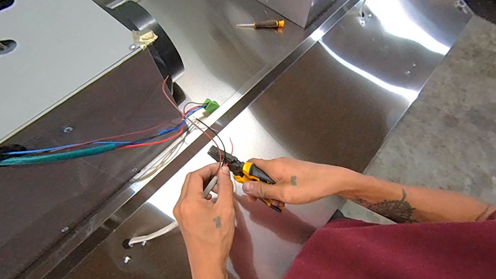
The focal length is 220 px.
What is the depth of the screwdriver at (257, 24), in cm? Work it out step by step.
Edge pixels: (235, 25), (284, 24)
Real size across the line of sight ≈ 13.2 cm
Size in pixels = √((284 - 235)² + (25 - 24)²) = 49 px
Distance from the camera = focal length × real size / size in pixels = 220 × 13.2 / 49 = 59.3 cm
